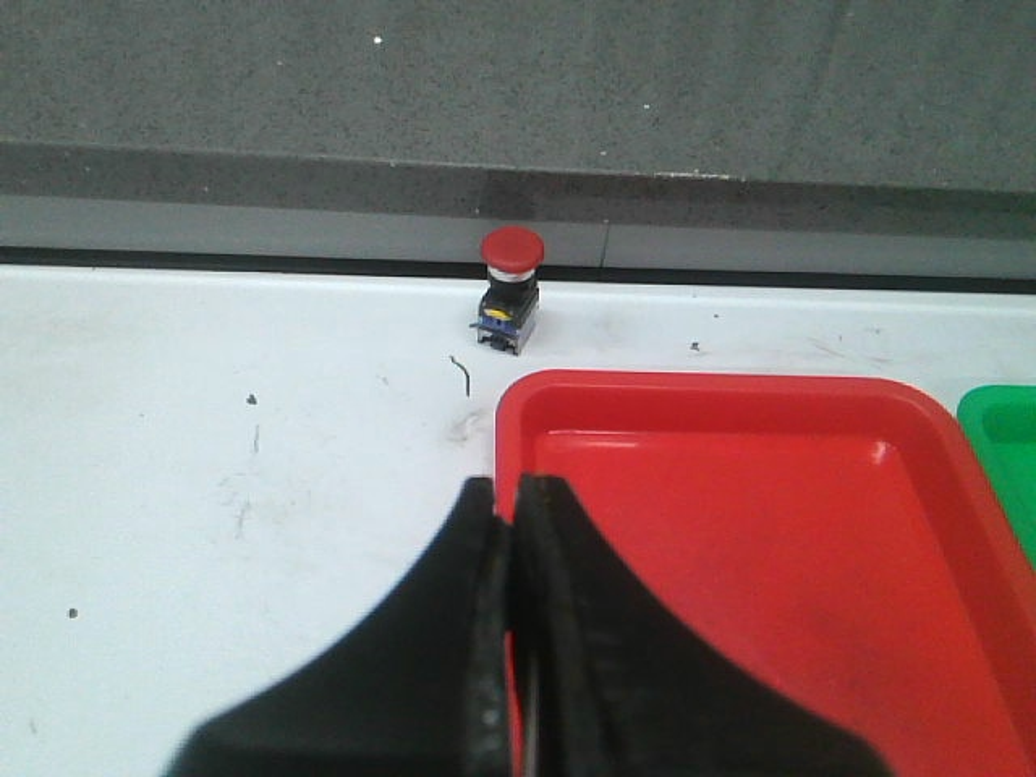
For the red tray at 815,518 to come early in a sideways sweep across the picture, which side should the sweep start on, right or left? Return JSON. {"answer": "right"}
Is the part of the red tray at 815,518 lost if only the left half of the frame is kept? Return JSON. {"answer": "yes"}
